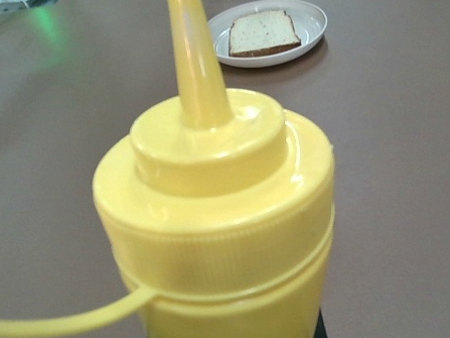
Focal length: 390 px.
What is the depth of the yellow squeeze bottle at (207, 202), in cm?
8.8
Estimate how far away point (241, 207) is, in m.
0.08
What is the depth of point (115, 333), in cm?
30.8
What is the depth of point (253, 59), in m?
0.54
